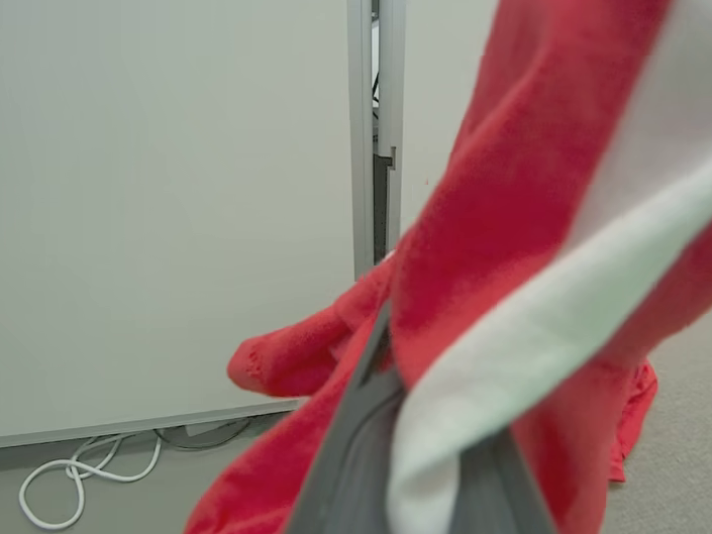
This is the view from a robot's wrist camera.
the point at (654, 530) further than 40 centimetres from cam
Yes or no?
no
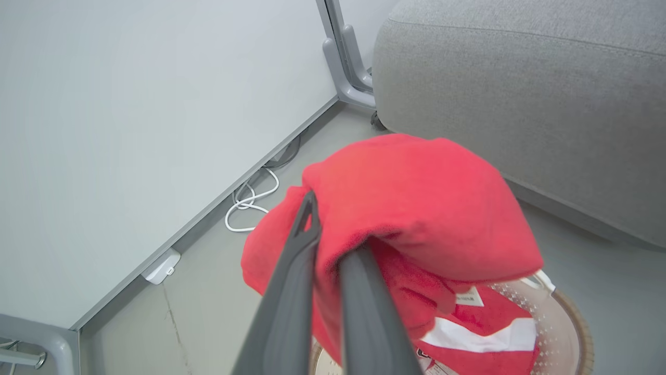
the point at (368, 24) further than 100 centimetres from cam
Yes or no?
no
